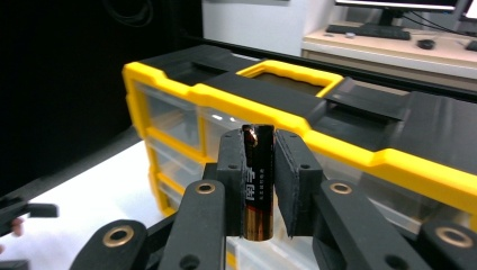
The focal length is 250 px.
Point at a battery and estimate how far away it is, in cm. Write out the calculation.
Location: (259, 133)
Endpoints: (258, 125), (258, 240)
Span in pixels = 240 - 125 = 115 px
True span ≈ 5.0 cm
Distance from the camera = focal length × true span / span in pixels = 250 × 5.0 / 115 = 10.9 cm
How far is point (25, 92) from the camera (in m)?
1.09
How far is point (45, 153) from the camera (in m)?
1.24
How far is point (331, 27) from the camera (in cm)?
148.8
